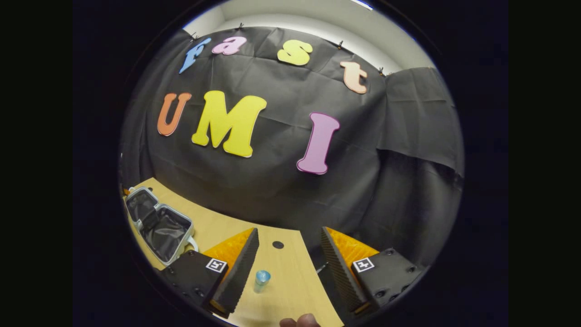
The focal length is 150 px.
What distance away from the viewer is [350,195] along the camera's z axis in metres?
0.771

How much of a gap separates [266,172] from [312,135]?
286mm

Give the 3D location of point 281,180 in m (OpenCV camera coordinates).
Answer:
(-0.034, 0.021, 0.698)

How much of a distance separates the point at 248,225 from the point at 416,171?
0.918 m

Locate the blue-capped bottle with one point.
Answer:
[261, 279]

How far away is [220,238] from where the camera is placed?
20.83 inches

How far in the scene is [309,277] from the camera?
0.434 meters

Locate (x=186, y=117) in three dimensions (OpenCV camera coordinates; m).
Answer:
(-0.520, -0.338, 0.569)

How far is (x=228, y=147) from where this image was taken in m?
0.638

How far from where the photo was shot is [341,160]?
72.3 centimetres

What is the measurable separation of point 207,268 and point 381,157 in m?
0.947

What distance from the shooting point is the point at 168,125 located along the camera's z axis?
0.565 metres

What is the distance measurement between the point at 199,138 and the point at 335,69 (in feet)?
2.713

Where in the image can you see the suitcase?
(158, 222)

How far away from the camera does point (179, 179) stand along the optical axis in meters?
0.653

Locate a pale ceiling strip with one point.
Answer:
(318, 27)

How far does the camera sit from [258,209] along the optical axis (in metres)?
0.735
